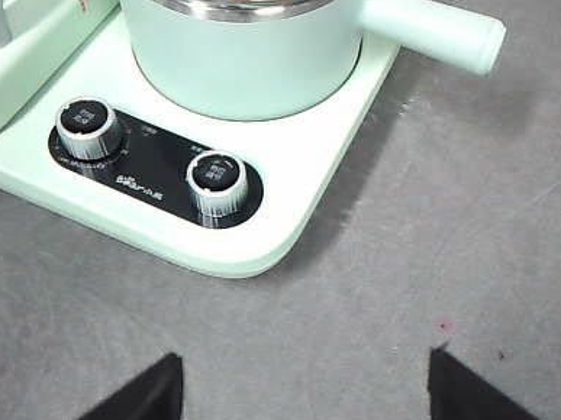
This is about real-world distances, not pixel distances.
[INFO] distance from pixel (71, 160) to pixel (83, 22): 102 mm
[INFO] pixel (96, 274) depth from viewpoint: 408 mm
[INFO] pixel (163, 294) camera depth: 401 mm
